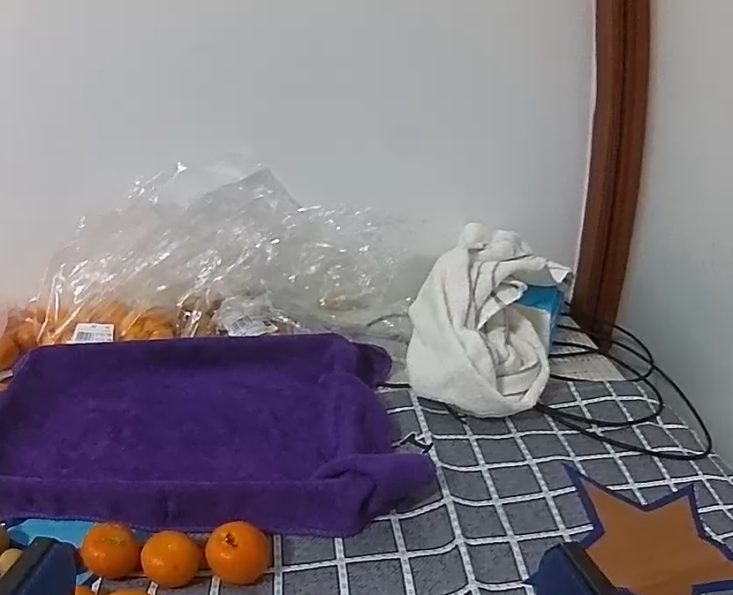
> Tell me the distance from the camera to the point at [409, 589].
12.3 in.
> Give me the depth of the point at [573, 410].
19.5 in.
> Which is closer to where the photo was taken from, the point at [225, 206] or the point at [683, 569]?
The point at [683, 569].
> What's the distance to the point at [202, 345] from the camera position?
20.7 in.
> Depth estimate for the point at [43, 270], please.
24.3 in.
